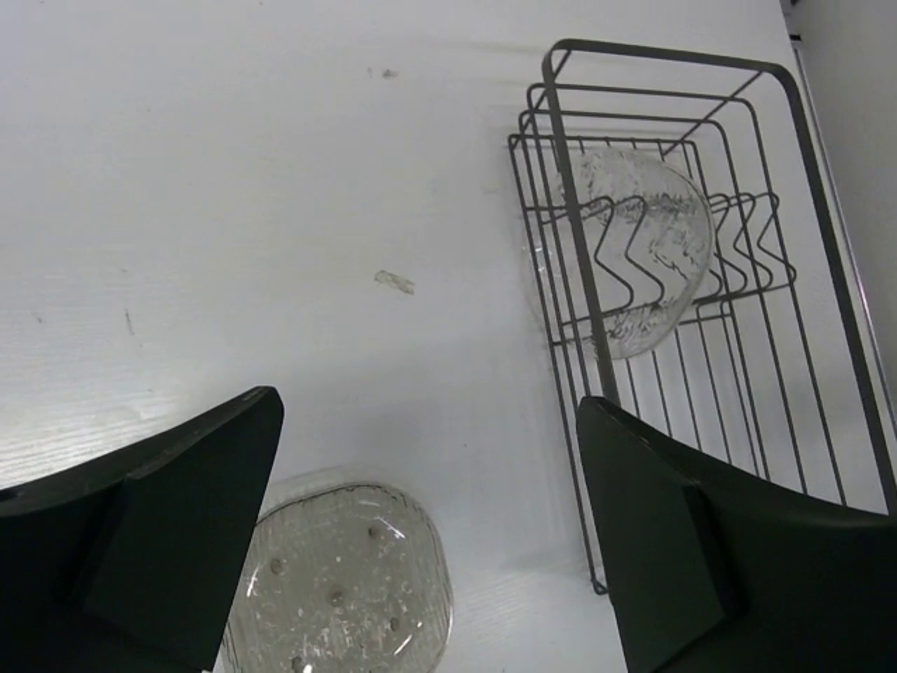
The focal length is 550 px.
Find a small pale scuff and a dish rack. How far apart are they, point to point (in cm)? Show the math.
Small pale scuff: pixel (387, 279), depth ≈ 40.3 cm
Dish rack: pixel (761, 379), depth ≈ 53.9 cm
Difference across the image ≈ 36.3 cm
Depth difference = 53.9 - 40.3 = 13.6 cm
Distance = √(difference across the image² + depth difference²) = √(36.3² + 13.6²) = 38.8 cm
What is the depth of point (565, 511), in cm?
43.1
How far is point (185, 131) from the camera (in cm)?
36.2
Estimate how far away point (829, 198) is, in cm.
63.2
